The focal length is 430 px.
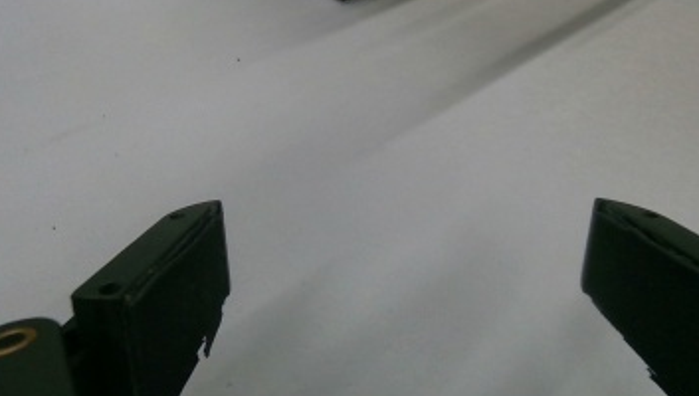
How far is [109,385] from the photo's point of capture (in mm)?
63

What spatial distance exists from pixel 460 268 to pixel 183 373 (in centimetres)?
8.6

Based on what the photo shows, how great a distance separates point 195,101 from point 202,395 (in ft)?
0.367

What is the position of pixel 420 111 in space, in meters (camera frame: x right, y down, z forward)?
(0.029, -0.035, 0.172)

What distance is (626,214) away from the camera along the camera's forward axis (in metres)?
0.074

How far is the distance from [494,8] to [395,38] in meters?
0.059

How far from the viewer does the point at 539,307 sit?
4.90 inches

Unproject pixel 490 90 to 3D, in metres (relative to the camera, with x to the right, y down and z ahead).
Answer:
(0.060, -0.046, 0.180)

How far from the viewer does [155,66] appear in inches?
7.33

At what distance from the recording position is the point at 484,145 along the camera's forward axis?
161 mm

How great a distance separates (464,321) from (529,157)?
0.071 metres

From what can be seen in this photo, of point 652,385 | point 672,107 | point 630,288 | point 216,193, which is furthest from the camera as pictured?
point 672,107

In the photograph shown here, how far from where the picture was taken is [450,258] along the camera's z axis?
13.4cm

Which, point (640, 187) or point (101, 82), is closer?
point (640, 187)

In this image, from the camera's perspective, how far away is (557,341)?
0.389 ft

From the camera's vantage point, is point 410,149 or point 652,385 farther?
point 410,149

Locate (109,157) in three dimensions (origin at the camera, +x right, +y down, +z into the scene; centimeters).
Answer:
(-8.7, -1.5, 15.7)

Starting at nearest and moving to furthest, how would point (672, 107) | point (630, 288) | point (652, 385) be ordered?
point (630, 288) < point (652, 385) < point (672, 107)

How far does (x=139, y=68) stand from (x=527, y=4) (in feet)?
0.627

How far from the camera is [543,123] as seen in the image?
0.553 feet

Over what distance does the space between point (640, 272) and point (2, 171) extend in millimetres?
190

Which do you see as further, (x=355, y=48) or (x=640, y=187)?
(x=355, y=48)

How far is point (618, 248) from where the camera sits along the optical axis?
74mm
